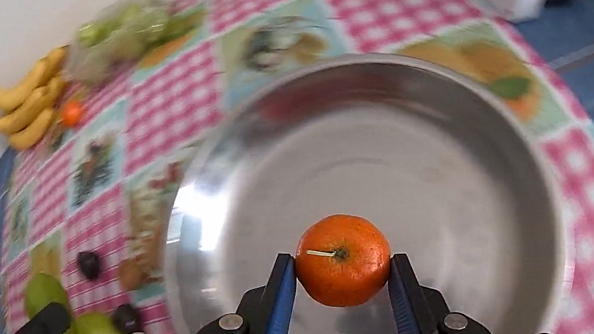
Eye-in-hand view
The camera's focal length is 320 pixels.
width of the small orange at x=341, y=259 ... 3.6 centimeters
